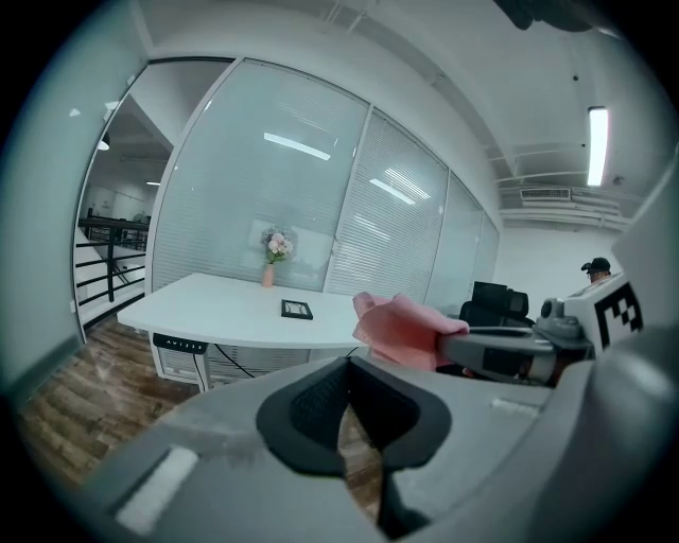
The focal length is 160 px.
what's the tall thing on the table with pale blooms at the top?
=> a vase of flowers
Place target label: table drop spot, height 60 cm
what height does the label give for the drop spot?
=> 60 cm
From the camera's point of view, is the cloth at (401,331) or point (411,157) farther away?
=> point (411,157)
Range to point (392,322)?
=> 14.7 centimeters
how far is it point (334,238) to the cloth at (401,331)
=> 92.0 centimeters
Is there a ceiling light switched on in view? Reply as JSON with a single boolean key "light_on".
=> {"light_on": true}
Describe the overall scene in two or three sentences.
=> It's a fisheye view of an office with a white table in front of glass partition walls with blinds. The table holds flowers in a vase and a small dark frame-like item, and a gripper holds a piece of pink fabric near its right end. A person in a dark cap is partly visible on the right, and the floor is wood-look.
